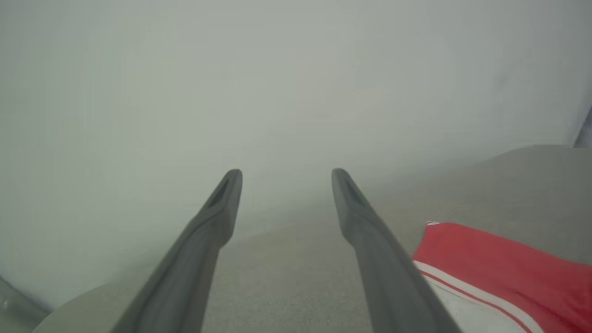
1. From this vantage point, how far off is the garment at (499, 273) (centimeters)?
24.6 cm.
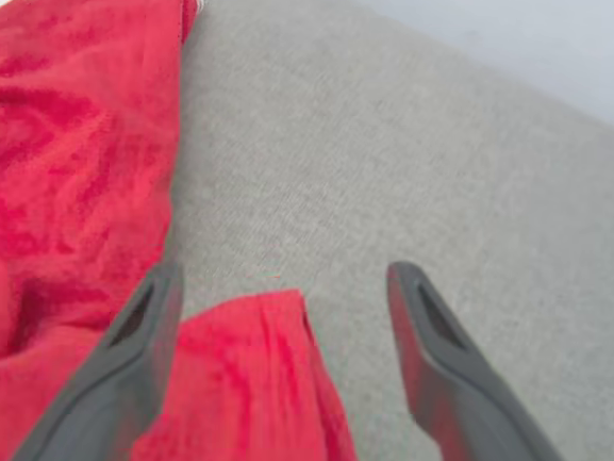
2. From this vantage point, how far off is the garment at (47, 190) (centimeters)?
21.0 cm.
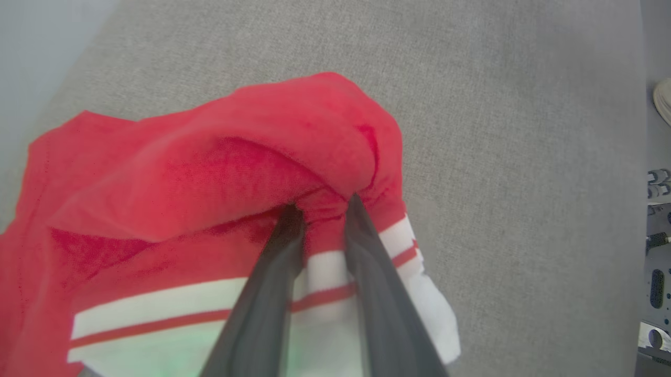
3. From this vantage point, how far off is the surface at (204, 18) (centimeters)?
20.7 cm.
